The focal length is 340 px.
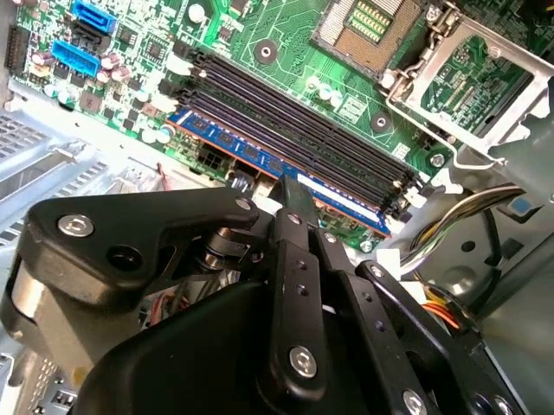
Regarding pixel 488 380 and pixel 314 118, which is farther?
pixel 314 118

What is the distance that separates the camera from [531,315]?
0.786 ft

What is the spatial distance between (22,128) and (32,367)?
14.2cm

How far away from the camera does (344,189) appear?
210 millimetres

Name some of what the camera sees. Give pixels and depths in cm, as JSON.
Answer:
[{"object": "ram", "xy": [260, 159], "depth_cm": 18.4}]

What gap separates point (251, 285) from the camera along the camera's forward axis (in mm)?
87

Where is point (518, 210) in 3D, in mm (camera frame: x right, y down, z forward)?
(166, 3, 233)

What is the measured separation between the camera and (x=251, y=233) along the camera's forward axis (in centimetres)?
11.2

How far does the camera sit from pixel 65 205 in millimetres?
71

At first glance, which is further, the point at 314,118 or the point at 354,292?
the point at 314,118

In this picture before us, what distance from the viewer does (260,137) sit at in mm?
196

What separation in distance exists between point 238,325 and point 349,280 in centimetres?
3.8

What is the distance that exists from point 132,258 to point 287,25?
151mm

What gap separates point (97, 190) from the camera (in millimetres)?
183

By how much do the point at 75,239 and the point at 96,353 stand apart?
21mm

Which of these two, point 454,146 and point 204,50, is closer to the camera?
point 204,50

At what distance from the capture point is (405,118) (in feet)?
0.614

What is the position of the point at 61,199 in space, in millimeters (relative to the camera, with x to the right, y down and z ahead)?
(-46, -2, 72)
